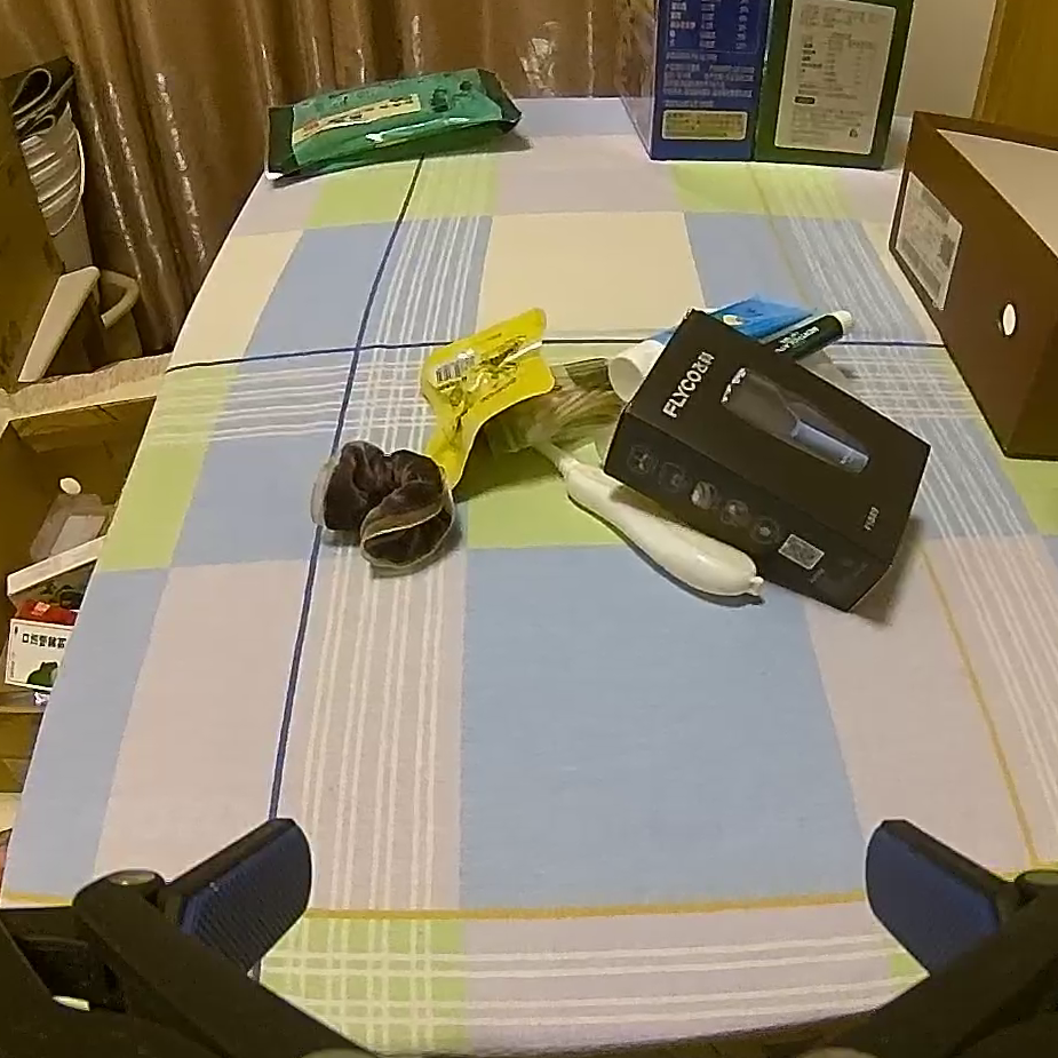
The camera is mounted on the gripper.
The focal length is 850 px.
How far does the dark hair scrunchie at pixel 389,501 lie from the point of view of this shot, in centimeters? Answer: 35 cm
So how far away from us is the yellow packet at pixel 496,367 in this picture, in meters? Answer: 0.41 m
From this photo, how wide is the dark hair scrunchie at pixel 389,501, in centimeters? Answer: 6 cm
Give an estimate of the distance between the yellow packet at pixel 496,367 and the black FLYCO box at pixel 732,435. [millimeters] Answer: 138 mm
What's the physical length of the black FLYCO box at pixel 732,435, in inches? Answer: 5 in
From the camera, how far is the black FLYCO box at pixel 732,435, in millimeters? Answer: 335 mm
